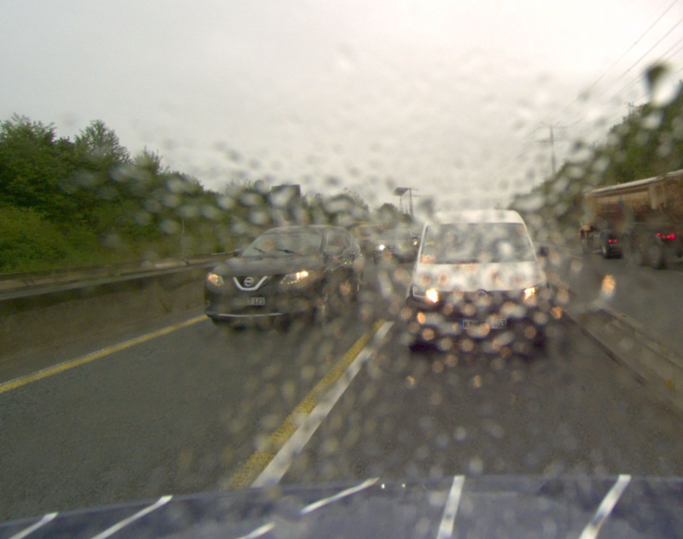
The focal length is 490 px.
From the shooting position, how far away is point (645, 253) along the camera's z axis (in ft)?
46.4

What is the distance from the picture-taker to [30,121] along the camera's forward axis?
49425 millimetres

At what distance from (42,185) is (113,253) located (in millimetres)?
7040

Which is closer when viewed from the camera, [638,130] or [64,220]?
[638,130]

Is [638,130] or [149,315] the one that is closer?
[149,315]

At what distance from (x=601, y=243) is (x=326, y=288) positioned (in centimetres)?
1556

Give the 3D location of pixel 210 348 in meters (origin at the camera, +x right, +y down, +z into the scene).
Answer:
(-1.75, 1.12, 8.03)

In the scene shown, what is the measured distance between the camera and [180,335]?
9.19 m

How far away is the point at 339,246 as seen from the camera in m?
10.2

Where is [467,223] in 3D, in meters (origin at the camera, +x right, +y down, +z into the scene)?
(1.98, -0.70, 7.21)

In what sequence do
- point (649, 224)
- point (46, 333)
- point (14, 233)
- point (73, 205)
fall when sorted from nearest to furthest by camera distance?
point (46, 333) < point (649, 224) < point (14, 233) < point (73, 205)

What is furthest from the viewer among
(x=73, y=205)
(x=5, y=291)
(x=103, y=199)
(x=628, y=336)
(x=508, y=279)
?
(x=103, y=199)

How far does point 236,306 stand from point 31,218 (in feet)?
127

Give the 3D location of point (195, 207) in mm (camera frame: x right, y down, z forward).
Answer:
(-17049, -8124, 68043)

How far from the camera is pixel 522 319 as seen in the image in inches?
202

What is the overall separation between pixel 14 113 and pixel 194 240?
738 inches

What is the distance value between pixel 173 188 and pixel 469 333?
2244 inches

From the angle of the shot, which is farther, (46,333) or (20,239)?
(20,239)

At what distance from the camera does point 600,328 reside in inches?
209

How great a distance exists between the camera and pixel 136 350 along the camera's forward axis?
8.37m

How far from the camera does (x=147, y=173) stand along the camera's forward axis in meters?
57.9

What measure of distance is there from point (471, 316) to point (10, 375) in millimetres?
5917

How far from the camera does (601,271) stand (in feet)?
47.4
